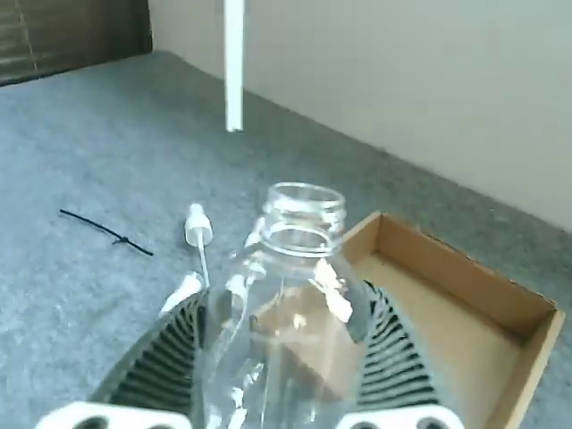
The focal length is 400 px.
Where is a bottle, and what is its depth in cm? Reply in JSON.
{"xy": [289, 313], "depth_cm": 9.8}
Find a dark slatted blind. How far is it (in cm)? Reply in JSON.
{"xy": [48, 36], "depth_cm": 58.6}
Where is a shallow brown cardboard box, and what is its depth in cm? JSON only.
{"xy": [487, 332], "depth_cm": 30.7}
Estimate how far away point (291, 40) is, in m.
0.527
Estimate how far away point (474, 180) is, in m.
0.460
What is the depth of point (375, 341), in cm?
9.6
